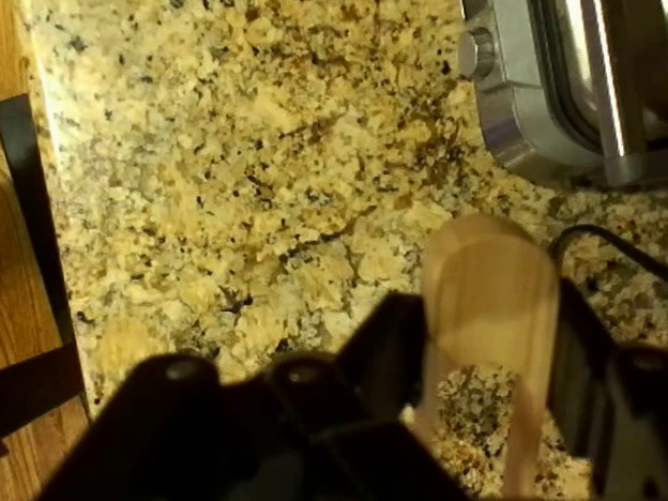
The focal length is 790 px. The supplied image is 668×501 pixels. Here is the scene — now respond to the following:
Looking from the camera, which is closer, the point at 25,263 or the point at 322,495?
the point at 322,495

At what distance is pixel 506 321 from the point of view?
0.505 feet

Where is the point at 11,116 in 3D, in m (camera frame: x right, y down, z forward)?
(-0.595, -0.247, 1.452)

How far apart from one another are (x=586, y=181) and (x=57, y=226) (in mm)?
393

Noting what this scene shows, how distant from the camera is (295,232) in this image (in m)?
0.581

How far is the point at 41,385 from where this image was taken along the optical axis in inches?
43.07

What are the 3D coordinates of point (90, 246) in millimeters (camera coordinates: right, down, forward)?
(-181, -3, 583)

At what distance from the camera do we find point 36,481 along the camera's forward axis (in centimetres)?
146.2

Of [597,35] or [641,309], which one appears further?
[641,309]

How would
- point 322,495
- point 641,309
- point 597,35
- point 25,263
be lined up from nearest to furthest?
point 322,495
point 597,35
point 641,309
point 25,263

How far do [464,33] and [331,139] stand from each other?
120 millimetres

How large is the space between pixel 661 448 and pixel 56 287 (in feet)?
4.666

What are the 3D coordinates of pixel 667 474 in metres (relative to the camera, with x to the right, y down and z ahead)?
(0.040, 0.027, 0.094)

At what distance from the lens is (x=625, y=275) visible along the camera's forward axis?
22.65 inches

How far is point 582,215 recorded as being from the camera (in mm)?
577

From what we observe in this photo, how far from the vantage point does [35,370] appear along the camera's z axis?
3.620 ft

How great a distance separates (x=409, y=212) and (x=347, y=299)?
0.079 meters

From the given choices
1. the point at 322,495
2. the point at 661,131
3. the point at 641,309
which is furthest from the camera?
the point at 641,309

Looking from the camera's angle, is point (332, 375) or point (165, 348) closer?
point (332, 375)

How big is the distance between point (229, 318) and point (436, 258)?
43.8 centimetres

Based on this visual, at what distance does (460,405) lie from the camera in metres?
0.577

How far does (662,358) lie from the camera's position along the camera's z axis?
130mm

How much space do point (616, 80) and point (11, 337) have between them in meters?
1.408
